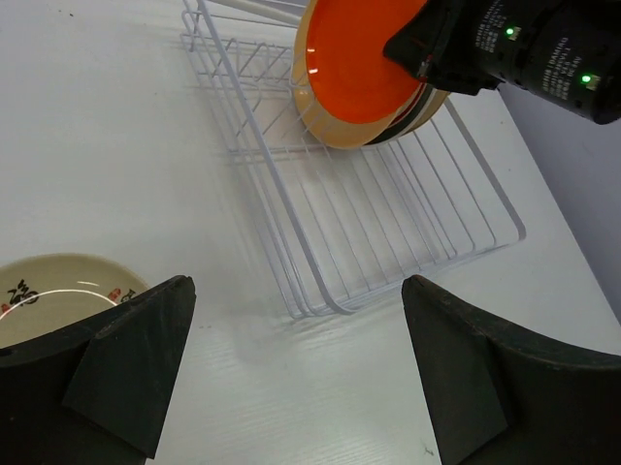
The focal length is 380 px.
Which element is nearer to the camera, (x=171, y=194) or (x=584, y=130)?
(x=171, y=194)

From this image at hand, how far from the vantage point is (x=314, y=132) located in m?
0.46

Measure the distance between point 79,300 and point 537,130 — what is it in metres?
0.94

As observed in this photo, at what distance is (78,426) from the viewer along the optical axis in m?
0.08

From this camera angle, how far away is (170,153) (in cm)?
39.6

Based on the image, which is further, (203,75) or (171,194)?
(203,75)

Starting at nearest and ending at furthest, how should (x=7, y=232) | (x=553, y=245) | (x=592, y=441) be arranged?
(x=592, y=441)
(x=7, y=232)
(x=553, y=245)

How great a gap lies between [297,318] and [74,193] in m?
0.24

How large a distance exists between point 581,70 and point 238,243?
0.31m

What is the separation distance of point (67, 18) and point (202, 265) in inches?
12.26

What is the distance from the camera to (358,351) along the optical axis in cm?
40.6

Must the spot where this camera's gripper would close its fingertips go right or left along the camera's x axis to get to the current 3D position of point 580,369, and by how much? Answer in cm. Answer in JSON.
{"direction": "right", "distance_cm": 4.3}

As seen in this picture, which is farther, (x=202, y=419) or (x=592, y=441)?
(x=202, y=419)

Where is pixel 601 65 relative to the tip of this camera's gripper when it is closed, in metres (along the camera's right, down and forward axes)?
(0.150, -0.103, 0.039)

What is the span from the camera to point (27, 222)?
0.31 metres

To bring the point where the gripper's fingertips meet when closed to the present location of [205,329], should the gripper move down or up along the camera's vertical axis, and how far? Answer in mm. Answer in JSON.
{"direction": "down", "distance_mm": 66}

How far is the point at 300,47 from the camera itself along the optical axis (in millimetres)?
413

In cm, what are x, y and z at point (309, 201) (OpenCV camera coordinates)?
(-0.5, -4.3, 45.5)

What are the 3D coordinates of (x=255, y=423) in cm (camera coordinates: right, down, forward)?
(-5.0, 16.1, 32.7)

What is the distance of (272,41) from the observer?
0.55 metres

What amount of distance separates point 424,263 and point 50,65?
478 millimetres

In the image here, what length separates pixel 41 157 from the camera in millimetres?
333

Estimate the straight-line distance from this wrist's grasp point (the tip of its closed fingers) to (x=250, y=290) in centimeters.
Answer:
23.6

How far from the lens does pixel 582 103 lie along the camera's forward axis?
0.660 ft

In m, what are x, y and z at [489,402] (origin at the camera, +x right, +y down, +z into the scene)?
(0.037, 0.034, 0.079)

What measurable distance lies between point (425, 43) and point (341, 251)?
0.768ft

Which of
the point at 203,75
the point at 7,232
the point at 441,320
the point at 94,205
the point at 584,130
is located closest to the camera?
the point at 441,320
